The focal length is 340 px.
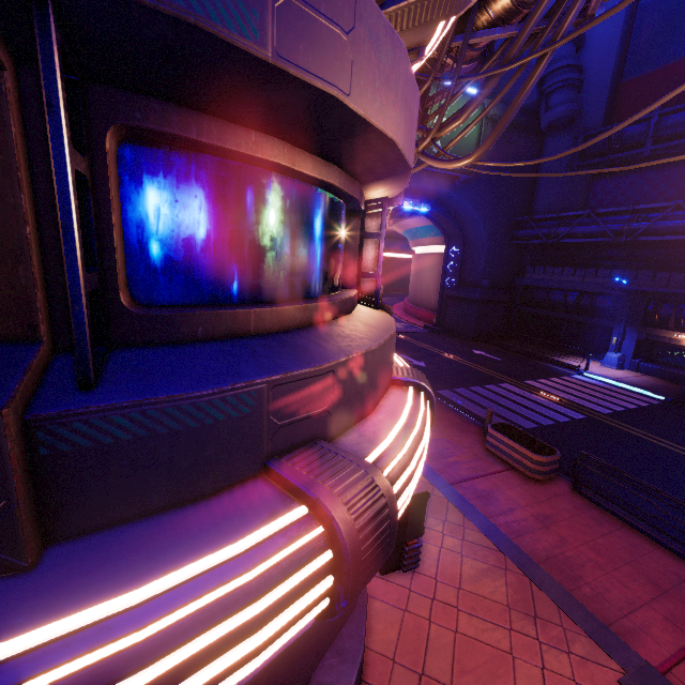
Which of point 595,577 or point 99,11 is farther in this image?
point 595,577

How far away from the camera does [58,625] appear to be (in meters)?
1.27

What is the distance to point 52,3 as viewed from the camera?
52.7 inches

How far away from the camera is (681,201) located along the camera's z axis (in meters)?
19.4

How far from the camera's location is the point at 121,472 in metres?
1.72

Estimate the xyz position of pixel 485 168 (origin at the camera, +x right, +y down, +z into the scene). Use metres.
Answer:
(11.58, -14.09, 27.75)

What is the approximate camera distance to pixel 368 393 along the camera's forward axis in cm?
312

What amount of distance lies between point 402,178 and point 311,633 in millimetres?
4543

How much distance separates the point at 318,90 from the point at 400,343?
26.7m

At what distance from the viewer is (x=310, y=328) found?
9.95 feet

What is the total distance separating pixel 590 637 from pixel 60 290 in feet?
29.3

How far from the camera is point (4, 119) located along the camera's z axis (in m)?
1.52

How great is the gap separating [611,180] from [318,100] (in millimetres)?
34767

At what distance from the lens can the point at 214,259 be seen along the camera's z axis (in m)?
2.49

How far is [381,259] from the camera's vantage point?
4918 millimetres

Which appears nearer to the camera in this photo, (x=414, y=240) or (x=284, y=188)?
(x=284, y=188)

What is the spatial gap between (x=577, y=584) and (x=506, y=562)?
4.31 ft

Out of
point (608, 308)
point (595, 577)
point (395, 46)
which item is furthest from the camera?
point (608, 308)

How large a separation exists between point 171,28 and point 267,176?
3.82ft

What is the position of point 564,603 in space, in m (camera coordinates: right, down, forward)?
(4.23, 4.97, 6.53)

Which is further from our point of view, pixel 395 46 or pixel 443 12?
pixel 443 12

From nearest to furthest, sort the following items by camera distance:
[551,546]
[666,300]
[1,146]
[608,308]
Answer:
[1,146] < [551,546] < [666,300] < [608,308]

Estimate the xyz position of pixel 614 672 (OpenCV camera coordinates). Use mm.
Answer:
(4331, 5250, 5445)
